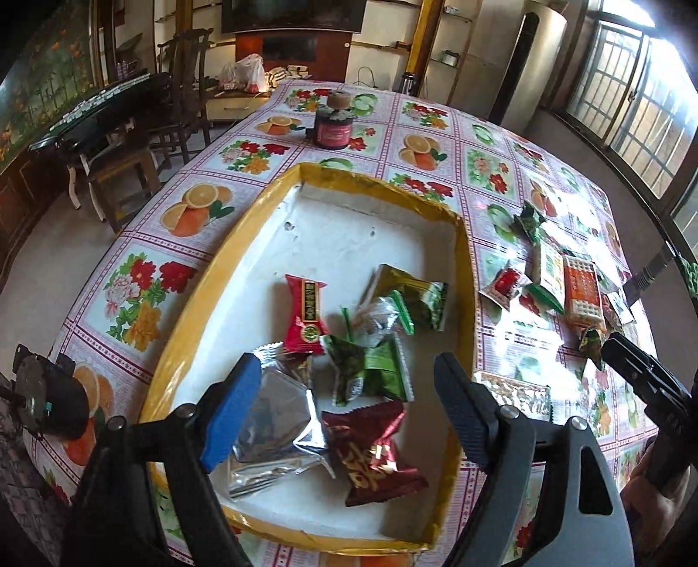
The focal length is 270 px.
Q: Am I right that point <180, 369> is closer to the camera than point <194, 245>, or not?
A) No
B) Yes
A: B) Yes
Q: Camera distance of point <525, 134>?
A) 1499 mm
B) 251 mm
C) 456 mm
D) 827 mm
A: A) 1499 mm
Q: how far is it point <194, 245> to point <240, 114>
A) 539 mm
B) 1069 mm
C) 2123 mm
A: C) 2123 mm
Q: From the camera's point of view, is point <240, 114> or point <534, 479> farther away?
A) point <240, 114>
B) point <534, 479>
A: A) point <240, 114>
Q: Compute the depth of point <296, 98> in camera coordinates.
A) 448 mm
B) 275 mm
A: A) 448 mm
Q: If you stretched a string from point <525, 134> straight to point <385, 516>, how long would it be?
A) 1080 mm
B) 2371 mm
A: B) 2371 mm
